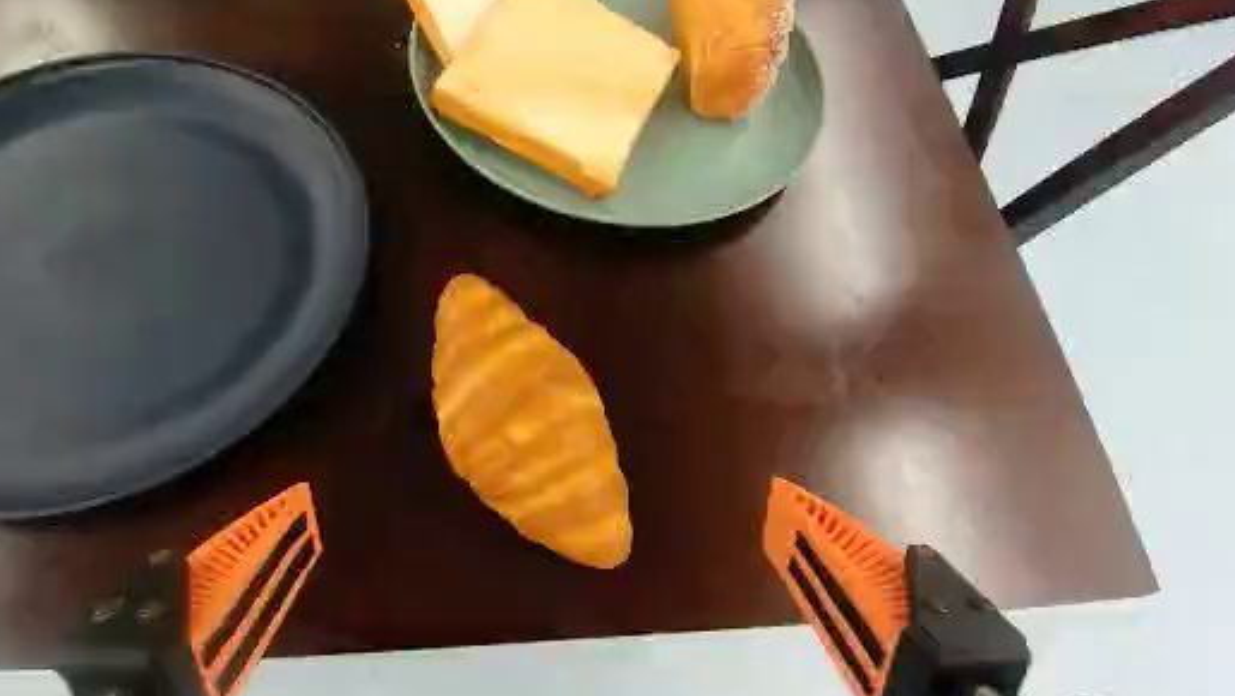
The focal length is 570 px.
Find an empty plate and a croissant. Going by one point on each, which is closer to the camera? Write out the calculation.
Empty plate: pixel (82, 282), depth ≈ 26.7 cm
Croissant: pixel (531, 428), depth ≈ 22.0 cm
Depths: 22.0 < 26.7
Closer to the camera: croissant
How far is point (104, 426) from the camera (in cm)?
24.1
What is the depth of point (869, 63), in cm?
39.5
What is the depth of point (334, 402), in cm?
26.2
